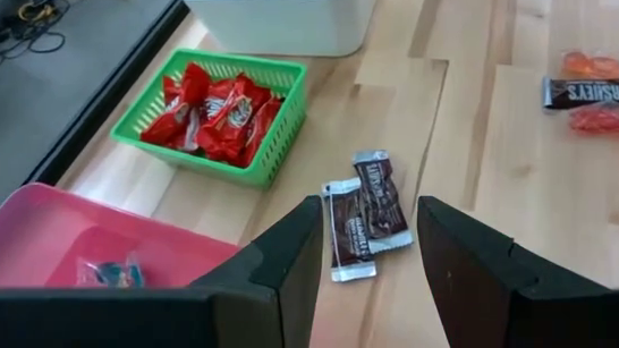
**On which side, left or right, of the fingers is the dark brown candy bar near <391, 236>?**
Right

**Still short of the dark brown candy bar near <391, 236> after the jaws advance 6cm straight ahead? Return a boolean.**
True

